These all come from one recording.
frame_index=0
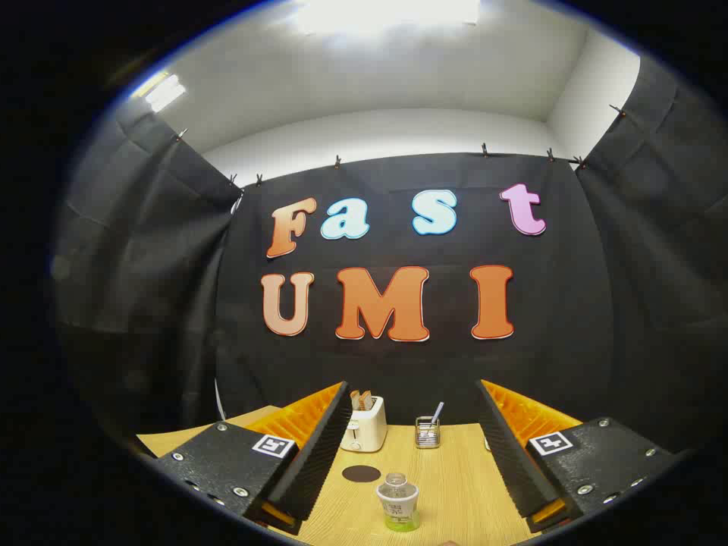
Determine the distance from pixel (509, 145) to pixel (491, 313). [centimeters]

168.6 cm

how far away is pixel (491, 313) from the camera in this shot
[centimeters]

76.6 cm

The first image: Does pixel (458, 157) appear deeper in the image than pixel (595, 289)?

Yep

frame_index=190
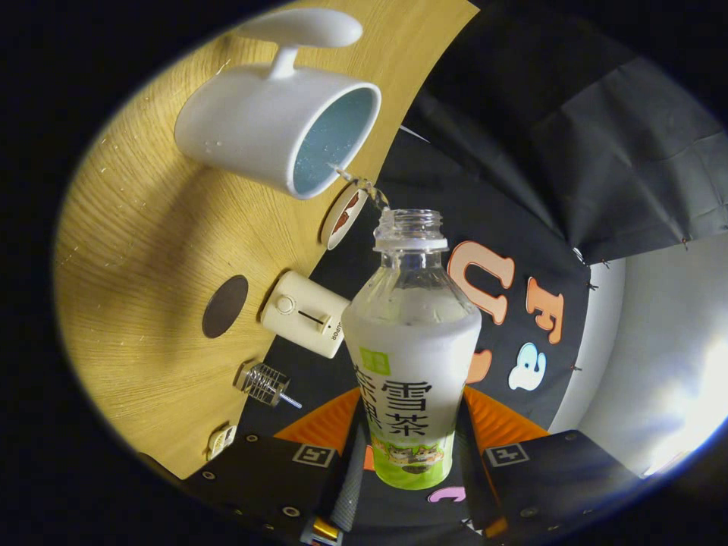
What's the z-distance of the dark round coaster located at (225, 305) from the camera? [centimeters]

29.2 cm

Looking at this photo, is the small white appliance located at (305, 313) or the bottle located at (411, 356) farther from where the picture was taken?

The small white appliance

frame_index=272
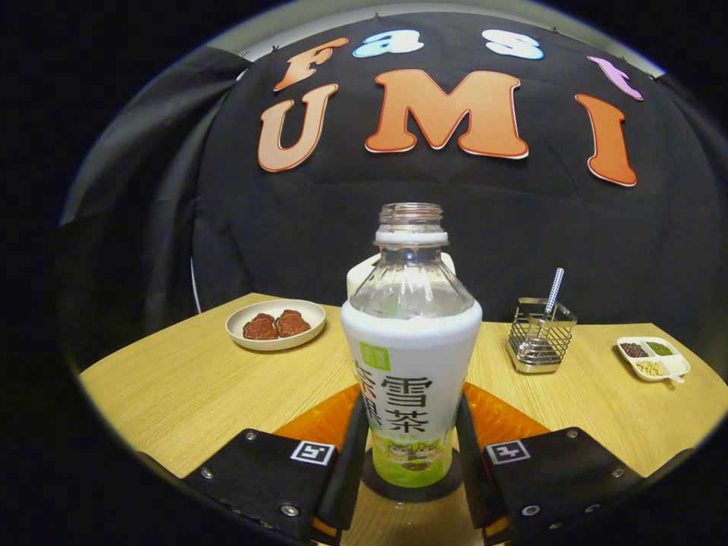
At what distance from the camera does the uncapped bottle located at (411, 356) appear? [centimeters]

7.7 cm

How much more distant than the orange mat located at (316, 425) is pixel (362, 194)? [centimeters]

43.2 cm

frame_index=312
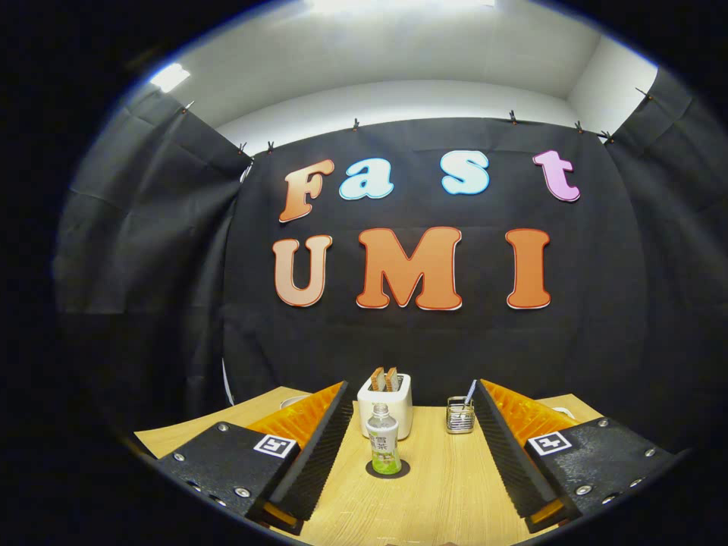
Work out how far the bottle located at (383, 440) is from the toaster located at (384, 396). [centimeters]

21.0 cm

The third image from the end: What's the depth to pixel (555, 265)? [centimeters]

100.2 cm

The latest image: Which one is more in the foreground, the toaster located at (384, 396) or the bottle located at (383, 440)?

The bottle

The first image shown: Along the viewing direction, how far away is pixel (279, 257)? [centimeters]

116.2 cm

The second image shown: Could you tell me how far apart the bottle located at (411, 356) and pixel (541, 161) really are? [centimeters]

109.8 cm

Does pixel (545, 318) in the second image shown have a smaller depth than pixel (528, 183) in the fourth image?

Nope

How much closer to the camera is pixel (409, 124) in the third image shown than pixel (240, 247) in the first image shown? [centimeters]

84.8 cm

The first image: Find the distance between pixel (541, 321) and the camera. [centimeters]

69.6 cm

